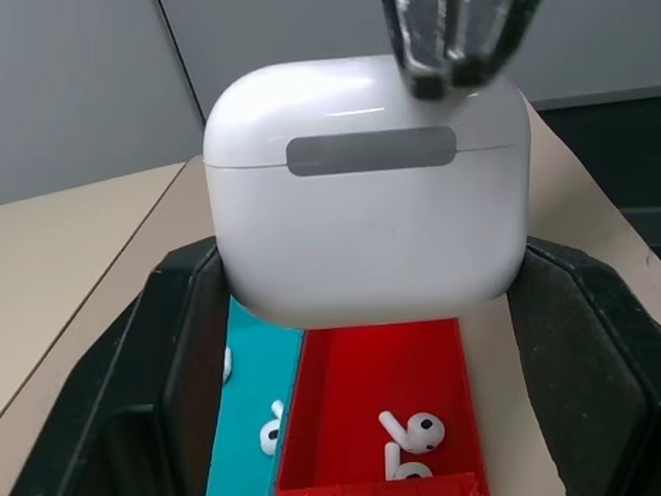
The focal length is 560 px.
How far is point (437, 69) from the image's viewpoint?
61 millimetres

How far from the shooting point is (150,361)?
0.209 feet

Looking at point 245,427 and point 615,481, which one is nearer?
point 615,481

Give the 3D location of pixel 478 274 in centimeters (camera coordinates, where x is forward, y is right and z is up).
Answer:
(8.6, 2.3, -0.4)

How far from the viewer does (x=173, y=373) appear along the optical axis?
63mm

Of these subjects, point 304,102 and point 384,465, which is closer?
point 304,102

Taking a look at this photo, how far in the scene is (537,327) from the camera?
0.086 metres

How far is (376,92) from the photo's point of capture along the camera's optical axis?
0.256ft

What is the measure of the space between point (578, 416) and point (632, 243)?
0.957 ft

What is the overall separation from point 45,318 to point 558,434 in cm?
45.2

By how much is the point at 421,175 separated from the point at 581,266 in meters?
0.026

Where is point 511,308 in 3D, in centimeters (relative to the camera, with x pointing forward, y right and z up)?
(9.7, 3.1, -1.0)

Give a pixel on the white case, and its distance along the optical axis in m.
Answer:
(366, 190), 0.083 m

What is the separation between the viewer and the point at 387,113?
0.078 m

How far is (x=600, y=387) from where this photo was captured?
6.7 cm

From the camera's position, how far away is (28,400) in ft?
1.163

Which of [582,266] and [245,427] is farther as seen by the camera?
[245,427]

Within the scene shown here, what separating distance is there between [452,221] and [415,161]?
0.011 m
